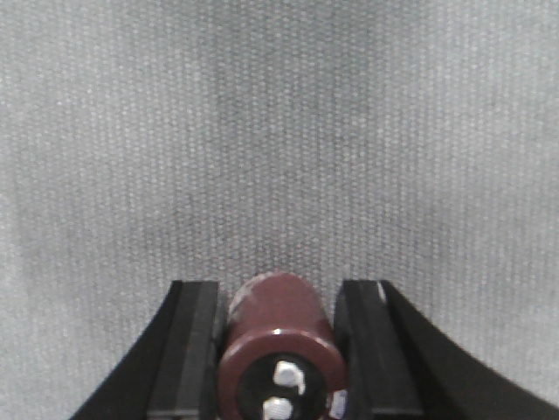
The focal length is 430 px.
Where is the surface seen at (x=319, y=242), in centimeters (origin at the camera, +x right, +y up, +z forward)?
(1.3, -1.5, 14.0)

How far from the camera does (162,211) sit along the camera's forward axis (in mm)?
140

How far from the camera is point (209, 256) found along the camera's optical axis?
142 millimetres

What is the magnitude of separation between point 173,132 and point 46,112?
4.0cm

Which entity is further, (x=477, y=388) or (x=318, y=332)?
(x=318, y=332)

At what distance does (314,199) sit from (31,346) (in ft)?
0.358

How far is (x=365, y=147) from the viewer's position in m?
0.135

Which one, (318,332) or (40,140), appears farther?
(40,140)

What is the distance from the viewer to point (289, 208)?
138mm

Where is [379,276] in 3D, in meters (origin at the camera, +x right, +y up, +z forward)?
(0.033, -0.027, 0.141)

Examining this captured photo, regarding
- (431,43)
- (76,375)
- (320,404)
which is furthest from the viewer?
(76,375)

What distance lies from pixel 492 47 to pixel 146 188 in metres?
0.114

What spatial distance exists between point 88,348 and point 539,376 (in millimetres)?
151

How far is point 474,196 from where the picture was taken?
13.6 centimetres

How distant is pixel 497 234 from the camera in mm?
137

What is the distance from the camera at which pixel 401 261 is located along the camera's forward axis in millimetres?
140

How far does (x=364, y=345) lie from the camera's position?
88 millimetres

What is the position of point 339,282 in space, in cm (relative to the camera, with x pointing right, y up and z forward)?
(2.0, -2.8, 14.1)

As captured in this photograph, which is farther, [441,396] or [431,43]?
[431,43]

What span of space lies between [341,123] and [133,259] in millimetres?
81

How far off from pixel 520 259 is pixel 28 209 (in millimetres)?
159

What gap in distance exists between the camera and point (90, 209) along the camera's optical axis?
0.463ft

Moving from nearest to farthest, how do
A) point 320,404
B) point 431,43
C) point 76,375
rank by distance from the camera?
1. point 320,404
2. point 431,43
3. point 76,375
